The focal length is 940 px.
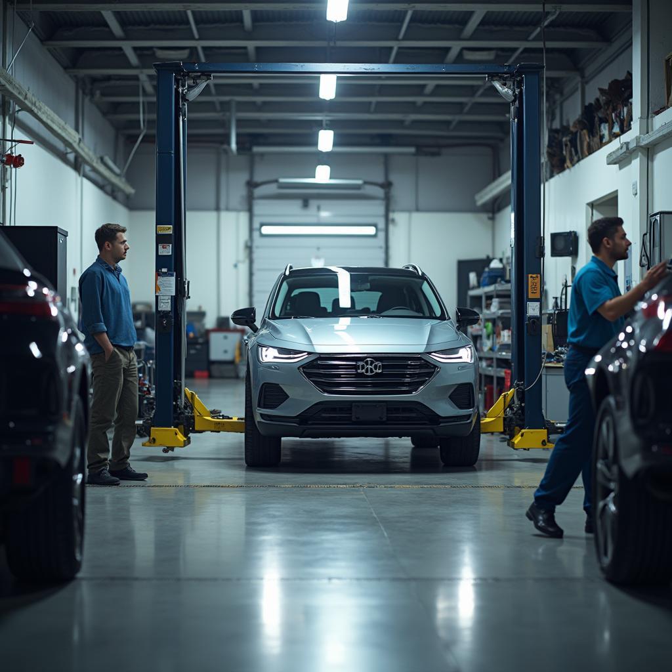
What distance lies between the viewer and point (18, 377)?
2980mm

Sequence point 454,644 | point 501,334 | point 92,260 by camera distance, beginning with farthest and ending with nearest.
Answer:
point 92,260 > point 501,334 > point 454,644

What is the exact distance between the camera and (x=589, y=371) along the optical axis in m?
3.88

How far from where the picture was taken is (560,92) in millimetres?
17328

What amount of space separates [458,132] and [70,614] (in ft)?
64.1

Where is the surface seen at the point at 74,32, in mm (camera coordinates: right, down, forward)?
(-4138, -4803, 14859)

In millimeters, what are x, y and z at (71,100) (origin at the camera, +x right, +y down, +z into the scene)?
(-4764, -4255, 16938)

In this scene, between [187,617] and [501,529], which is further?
[501,529]

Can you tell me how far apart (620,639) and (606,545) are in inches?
30.3

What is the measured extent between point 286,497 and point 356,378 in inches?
47.4

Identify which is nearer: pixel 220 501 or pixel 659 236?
pixel 220 501

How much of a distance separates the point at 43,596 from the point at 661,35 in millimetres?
10505

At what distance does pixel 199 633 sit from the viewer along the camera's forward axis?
119 inches

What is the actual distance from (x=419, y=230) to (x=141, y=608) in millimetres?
20602

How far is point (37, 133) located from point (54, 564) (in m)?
12.1

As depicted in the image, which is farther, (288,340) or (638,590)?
(288,340)

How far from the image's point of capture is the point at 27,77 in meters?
13.9

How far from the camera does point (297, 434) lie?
22.4 ft

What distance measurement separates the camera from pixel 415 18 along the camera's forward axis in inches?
578

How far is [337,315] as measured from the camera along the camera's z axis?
25.1 ft

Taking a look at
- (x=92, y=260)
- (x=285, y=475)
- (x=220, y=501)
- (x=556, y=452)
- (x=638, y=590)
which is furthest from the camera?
(x=92, y=260)

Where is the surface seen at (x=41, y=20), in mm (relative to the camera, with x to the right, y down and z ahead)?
(-4484, -4803, 14273)

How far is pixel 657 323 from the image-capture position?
3.10 m
